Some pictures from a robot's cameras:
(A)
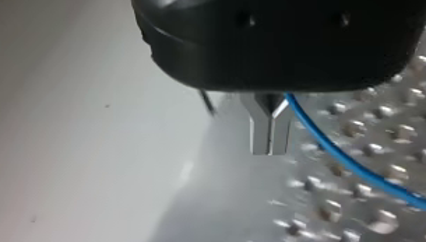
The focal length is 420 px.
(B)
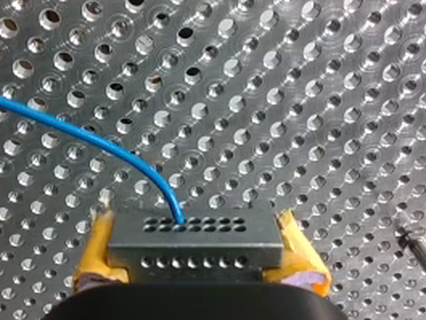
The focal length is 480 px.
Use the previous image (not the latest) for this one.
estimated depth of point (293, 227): 165 millimeters
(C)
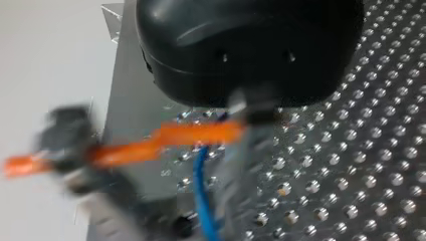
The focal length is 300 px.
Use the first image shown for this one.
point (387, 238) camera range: 150 millimeters
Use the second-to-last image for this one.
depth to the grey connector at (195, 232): 117 millimeters
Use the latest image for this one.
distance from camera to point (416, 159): 227 millimeters
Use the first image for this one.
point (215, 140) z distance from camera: 209 millimeters
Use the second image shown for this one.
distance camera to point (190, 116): 254 millimeters
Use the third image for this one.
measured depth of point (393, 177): 218 millimeters
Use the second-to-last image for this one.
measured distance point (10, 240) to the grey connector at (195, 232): 203 millimeters
